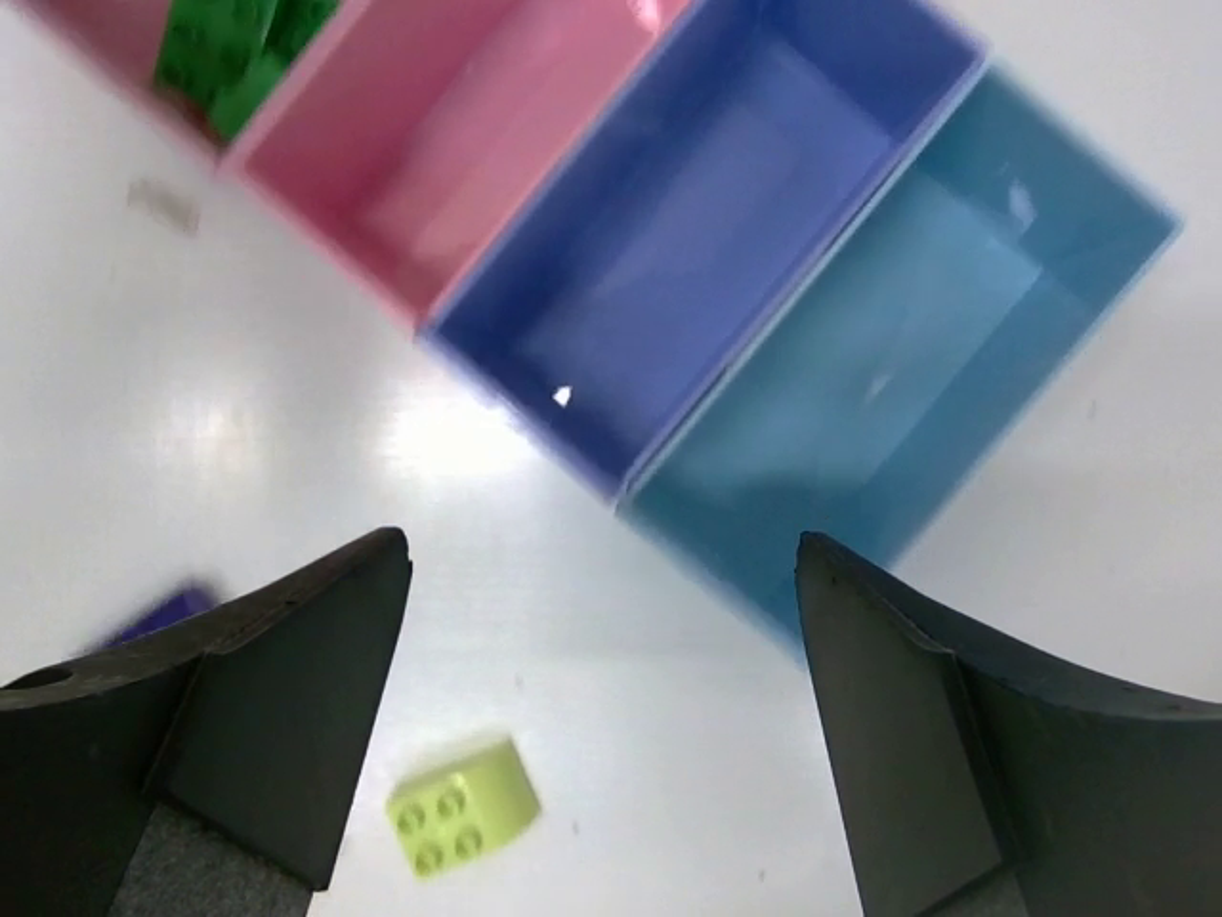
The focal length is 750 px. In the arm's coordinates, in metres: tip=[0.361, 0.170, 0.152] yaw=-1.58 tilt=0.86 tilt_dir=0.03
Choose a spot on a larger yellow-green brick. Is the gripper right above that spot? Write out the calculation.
Larger yellow-green brick: pixel (451, 812)
Where the gripper would land: (620, 517)
Gap right in the picture ≈ -0.066 m
Gap up in the picture ≈ -0.114 m
Picture right, in the arm's axes = (cos(yaw), sin(yaw)) = (cos(-1.58), sin(-1.58)) = (-0.009, -1.000)
Picture up, in the arm's axes = (-sin(yaw), cos(yaw)) = (1.000, -0.009)
Move = gap right × picture right + gap up × picture up = -0.066 × (-0.009, -1.000) + (-0.114) × (1.000, -0.009) = (-0.113, 0.067) m
Target = tip + move = (0.361, 0.170) + (-0.113, 0.067) = (0.248, 0.237) m
Distance to move = √((-0.113)² + 0.067²) = 0.131 m
Lined up (within 0.02 m)? 0.131 ≥ 0.02, so no
